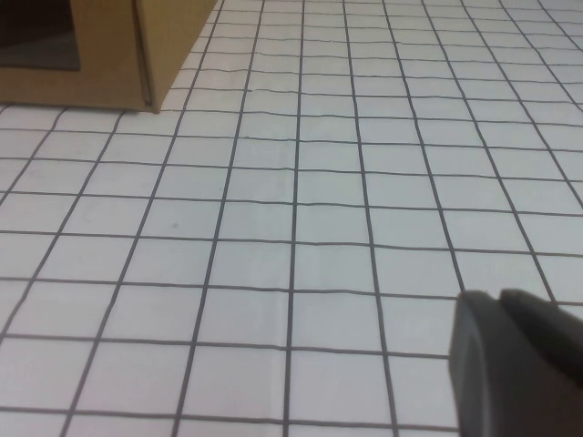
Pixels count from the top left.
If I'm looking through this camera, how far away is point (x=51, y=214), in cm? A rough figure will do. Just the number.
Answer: 36
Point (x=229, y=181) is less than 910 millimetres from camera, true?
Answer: Yes.
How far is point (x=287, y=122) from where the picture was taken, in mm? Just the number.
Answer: 449
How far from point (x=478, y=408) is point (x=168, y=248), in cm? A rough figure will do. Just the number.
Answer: 26
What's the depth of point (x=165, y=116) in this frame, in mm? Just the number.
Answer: 454
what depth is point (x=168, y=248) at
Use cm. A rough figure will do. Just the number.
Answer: 33
